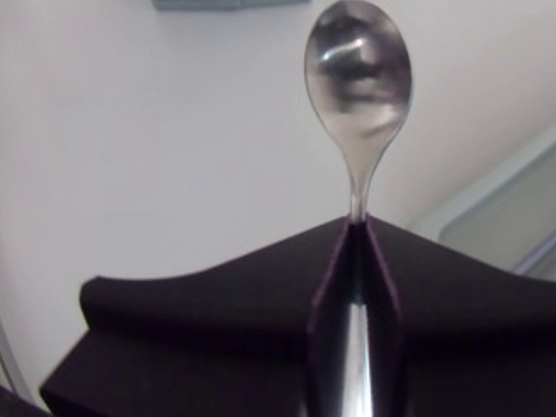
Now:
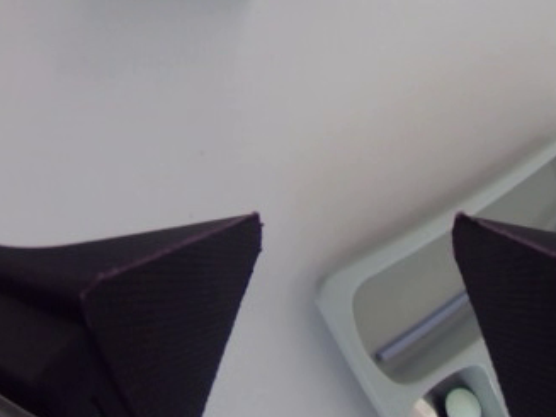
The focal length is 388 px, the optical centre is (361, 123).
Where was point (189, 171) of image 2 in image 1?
[280, 156]
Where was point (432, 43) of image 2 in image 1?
[479, 16]
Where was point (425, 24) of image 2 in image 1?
[469, 1]
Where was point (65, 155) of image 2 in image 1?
[170, 161]
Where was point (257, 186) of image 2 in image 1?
[341, 160]
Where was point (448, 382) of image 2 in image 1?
hidden
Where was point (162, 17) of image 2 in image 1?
[236, 39]
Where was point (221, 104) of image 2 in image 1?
[300, 98]
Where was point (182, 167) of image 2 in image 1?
[274, 154]
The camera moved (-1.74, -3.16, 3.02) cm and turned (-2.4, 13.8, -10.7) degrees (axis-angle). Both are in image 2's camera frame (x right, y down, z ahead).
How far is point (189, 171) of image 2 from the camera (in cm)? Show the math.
In image 1: (280, 156)
Lens distortion: too large to triangulate
Depth by eye ≈ 20.4 cm
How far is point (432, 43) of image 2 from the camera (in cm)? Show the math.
In image 1: (479, 16)
Lens distortion: too large to triangulate
Depth by eye ≈ 33.1 cm
